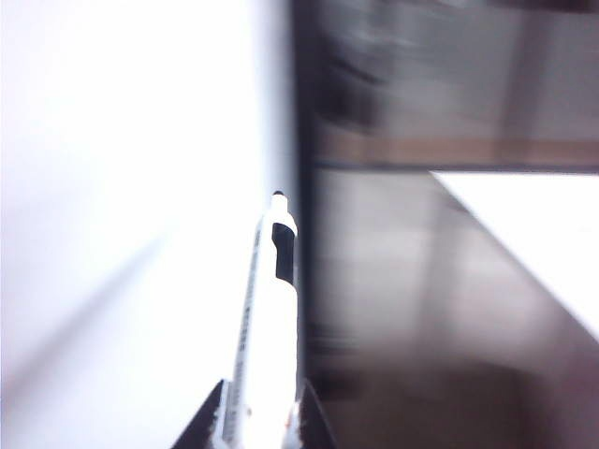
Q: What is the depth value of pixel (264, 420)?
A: Somewhere near 0.3 feet.
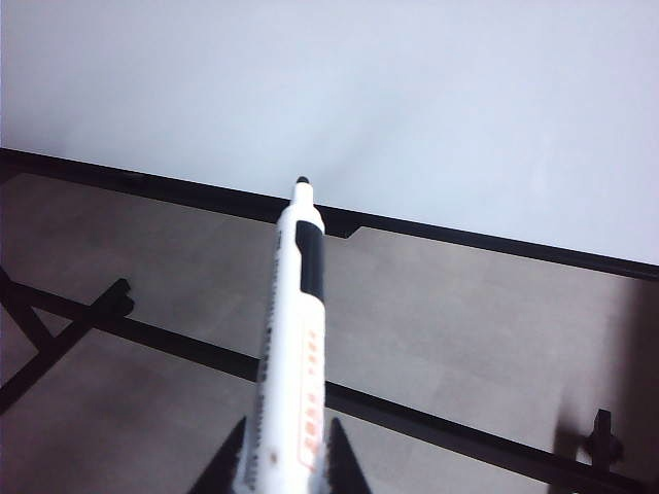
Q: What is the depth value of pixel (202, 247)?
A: Somewhere near 5.1 feet.
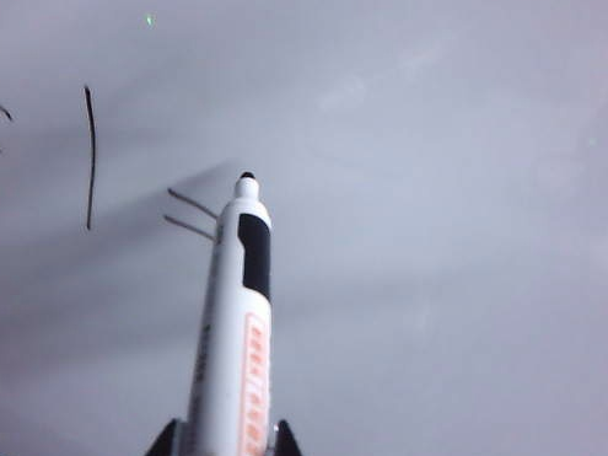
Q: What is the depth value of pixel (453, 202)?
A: Somewhere near 0.6 feet.
